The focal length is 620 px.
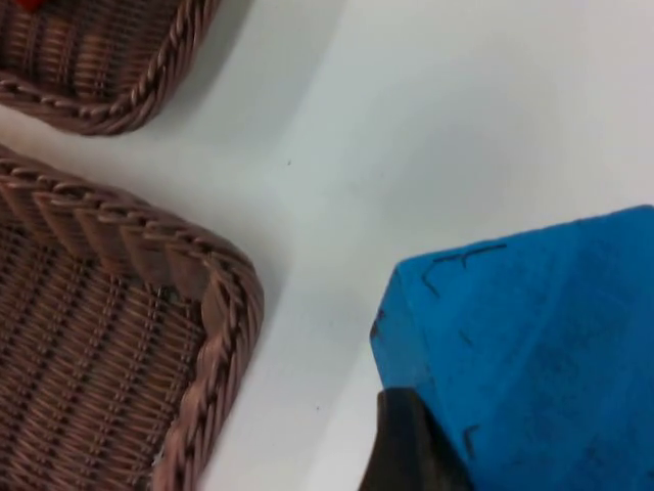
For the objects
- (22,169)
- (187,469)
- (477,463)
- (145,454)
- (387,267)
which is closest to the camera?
(477,463)

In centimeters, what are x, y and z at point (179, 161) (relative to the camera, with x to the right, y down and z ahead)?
(-8.4, -5.9, 35.9)

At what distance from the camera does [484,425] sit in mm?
99

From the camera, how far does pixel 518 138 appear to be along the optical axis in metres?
0.35

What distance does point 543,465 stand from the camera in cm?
9.7

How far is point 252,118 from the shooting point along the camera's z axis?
0.36m

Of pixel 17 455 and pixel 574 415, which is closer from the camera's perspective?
pixel 574 415

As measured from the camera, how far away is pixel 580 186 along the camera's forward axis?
346mm

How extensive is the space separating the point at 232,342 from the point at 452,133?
178 millimetres

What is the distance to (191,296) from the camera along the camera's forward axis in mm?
322

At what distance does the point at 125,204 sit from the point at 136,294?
6.3 cm

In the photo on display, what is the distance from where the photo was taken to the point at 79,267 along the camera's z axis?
1.106 ft

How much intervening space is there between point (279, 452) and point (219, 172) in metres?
0.16

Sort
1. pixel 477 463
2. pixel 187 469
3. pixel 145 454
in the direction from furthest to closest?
pixel 145 454 → pixel 187 469 → pixel 477 463

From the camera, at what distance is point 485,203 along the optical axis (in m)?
0.35

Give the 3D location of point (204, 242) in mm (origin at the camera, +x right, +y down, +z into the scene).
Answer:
(-55, -9, 282)

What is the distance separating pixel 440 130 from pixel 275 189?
10.0 cm

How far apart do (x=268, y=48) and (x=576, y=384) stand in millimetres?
316

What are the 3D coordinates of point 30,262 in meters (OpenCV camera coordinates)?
(-0.159, 0.000, 0.338)

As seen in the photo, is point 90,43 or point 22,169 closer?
point 22,169

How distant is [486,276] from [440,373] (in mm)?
20

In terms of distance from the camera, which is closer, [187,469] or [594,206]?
[187,469]

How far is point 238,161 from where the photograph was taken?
35.8 cm
